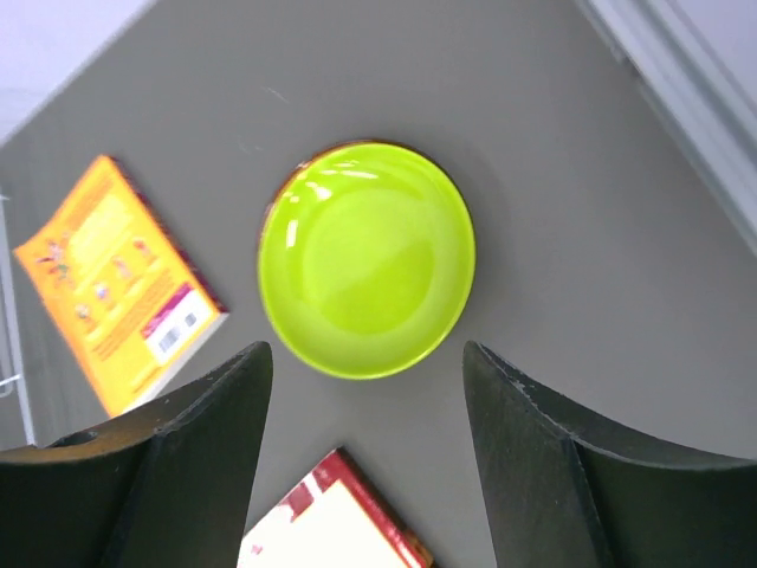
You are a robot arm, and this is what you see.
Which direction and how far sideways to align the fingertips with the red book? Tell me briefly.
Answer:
2.7 centimetres left.
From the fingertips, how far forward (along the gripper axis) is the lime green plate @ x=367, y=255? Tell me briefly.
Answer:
Something like 13.8 centimetres.
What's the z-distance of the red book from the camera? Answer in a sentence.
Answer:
It's roughly 31.0 centimetres from the lens.
